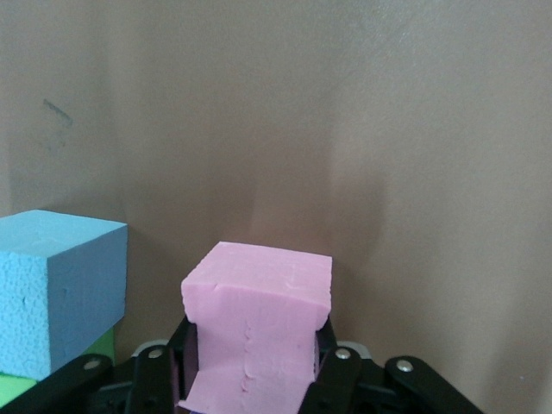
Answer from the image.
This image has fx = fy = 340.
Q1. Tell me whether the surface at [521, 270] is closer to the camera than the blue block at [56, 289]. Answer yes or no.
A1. no

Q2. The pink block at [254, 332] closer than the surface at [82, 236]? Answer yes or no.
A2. yes

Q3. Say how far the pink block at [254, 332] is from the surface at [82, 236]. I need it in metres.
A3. 0.098 m

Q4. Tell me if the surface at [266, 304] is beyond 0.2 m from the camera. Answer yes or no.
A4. no

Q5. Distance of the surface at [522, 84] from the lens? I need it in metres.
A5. 0.158 m

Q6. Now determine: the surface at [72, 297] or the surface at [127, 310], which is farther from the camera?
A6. the surface at [127, 310]

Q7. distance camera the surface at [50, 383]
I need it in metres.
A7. 0.098 m

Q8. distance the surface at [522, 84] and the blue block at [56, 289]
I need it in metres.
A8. 0.233 m

